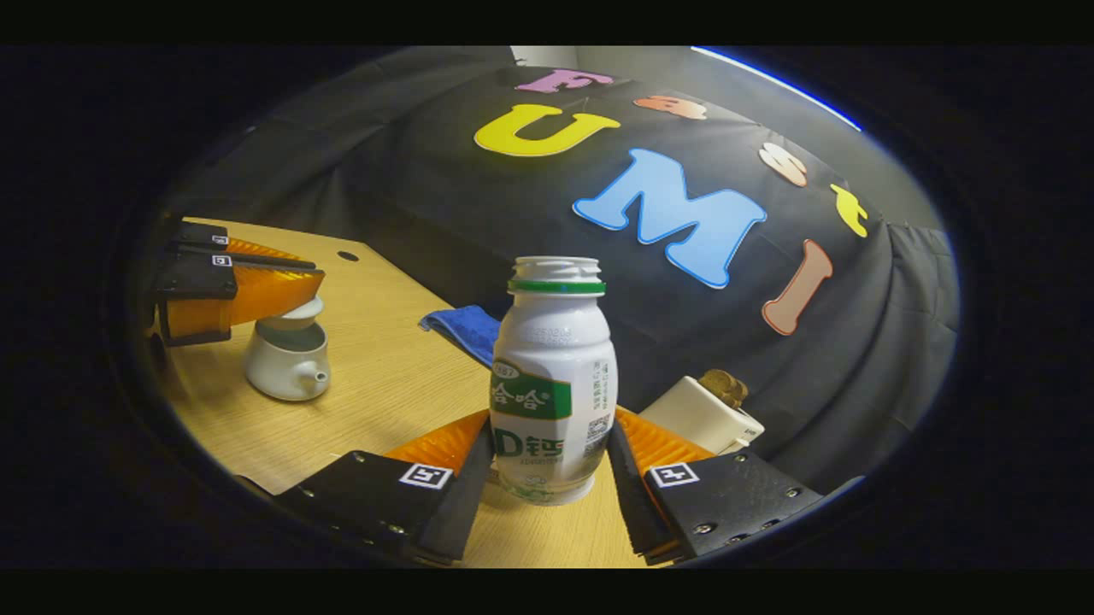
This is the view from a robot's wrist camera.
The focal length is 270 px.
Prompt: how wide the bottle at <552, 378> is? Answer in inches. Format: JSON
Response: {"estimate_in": 2.0}

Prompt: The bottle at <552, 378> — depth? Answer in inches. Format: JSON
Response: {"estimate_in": 3.8}

